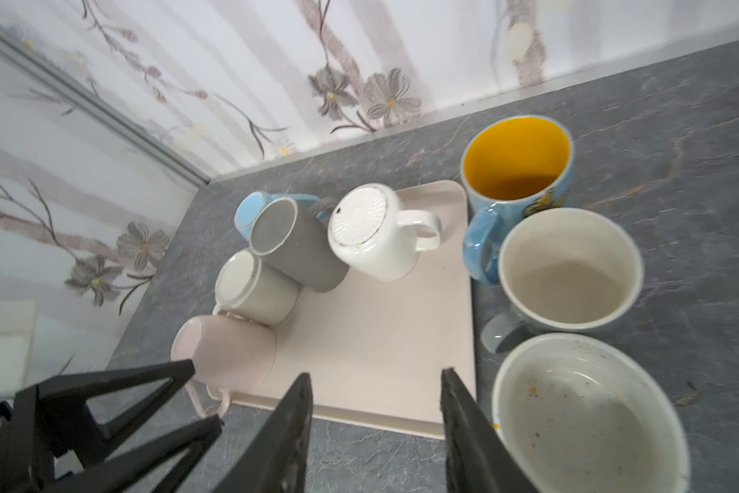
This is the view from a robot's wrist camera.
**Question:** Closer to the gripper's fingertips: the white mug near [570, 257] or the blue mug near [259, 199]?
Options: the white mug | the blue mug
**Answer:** the white mug

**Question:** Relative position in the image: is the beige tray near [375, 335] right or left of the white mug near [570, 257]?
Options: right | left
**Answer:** left

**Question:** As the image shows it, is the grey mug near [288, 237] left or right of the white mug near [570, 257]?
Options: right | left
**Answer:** left

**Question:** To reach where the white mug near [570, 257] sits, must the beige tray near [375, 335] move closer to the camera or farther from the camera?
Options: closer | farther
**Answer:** closer

